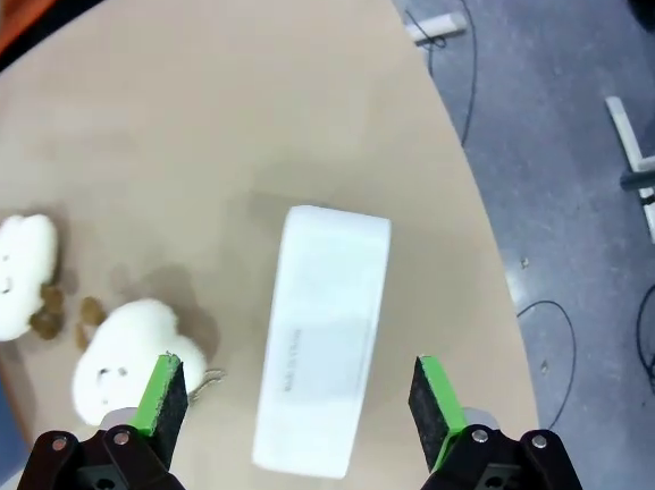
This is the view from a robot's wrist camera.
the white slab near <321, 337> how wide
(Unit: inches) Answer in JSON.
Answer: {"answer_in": 1.9}
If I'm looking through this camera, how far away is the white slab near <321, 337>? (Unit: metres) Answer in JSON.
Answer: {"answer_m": 0.179}
